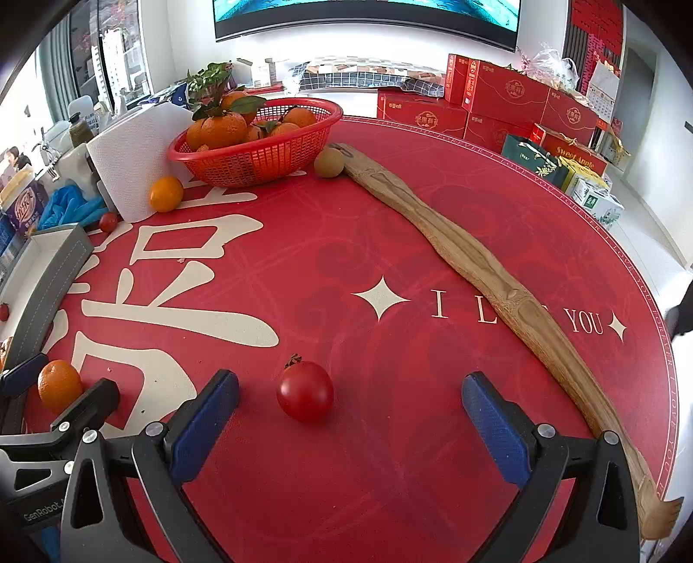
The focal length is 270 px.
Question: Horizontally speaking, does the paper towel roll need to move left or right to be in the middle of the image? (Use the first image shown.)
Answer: Right.

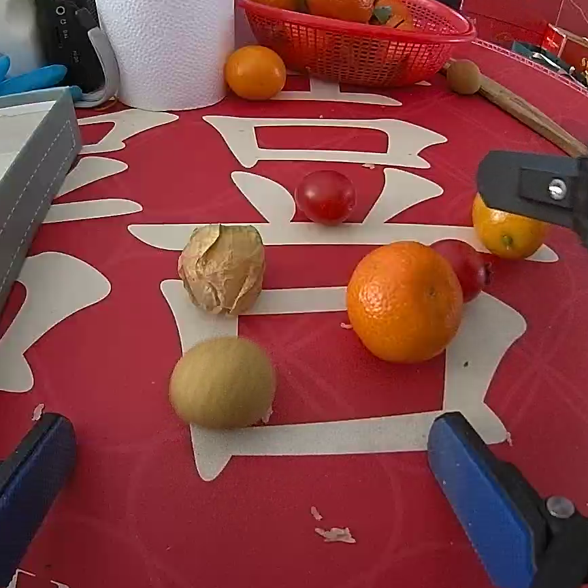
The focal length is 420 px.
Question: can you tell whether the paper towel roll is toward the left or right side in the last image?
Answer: Left.

